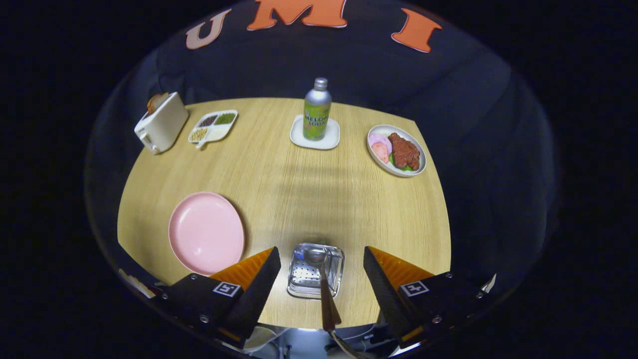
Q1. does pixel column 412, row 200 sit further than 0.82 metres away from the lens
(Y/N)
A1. N.

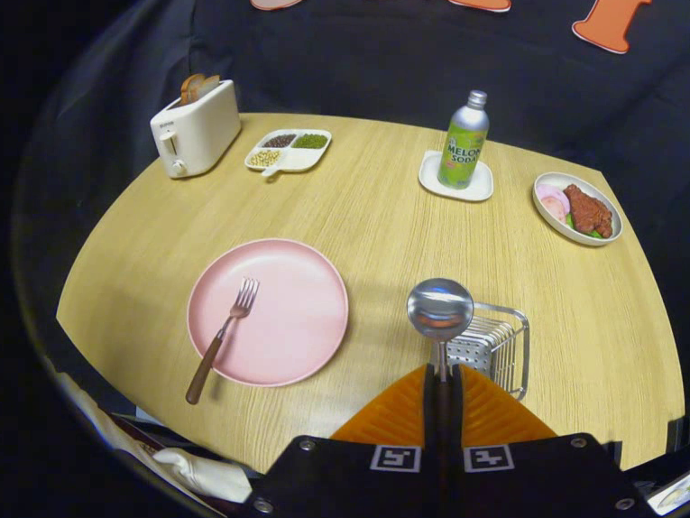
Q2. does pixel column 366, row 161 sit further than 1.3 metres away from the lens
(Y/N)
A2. N.

